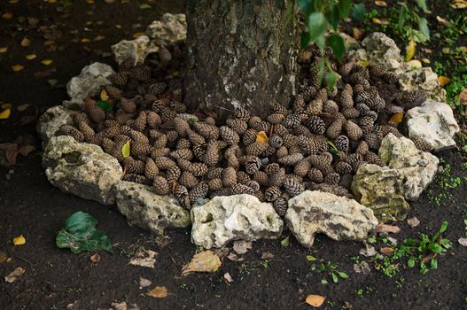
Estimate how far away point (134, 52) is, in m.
4.39
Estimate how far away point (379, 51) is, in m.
4.24
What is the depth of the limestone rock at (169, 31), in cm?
458.6
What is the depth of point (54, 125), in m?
3.73
